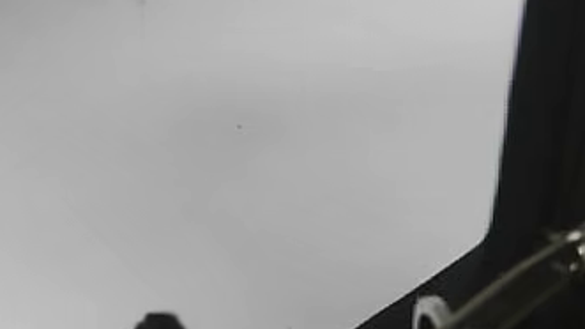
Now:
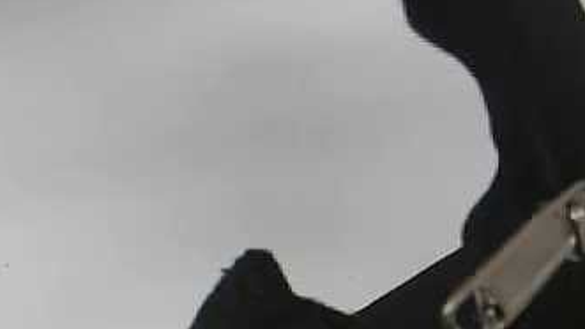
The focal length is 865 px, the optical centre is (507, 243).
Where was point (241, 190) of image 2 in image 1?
[170, 245]
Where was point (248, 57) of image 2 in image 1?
[177, 105]
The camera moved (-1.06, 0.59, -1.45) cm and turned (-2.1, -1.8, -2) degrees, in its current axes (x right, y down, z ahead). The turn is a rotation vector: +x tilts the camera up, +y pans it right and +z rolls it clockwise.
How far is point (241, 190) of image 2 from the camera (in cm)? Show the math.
Match in image 1: (170, 245)
Lens distortion: small
Without the rotation = (170, 245) rotated by (2.1, 1.8, 2) degrees = (201, 202)
Shift in x = 201 - 241 = -40 px
Pixels from centre = 201 - 507 = -306 px
Depth = (focal length * move right - pixels from centre * move ahead) / shift = (865 * (-1.06) - (-306) * (-1.45)) / (-40) = (-916.9 - 443.7) / (-40) = -1360.6 / (-40) = 34.0 cm
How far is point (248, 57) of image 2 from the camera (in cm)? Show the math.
Match in image 1: (177, 105)
Lens distortion: small
Without the rotation = (177, 105) rotated by (2.1, 1.8, 2) degrees = (211, 63)
Shift in x = 211 - 248 = -37 px
Pixels from centre = 211 - 507 = -296 px
Depth = (focal length * move right - pixels from centre * move ahead) / shift = (865 * (-1.06) - (-296) * (-1.45)) / (-37) = (-916.9 - 429.2) / (-37) = -1346.1 / (-37) = 36.4 cm
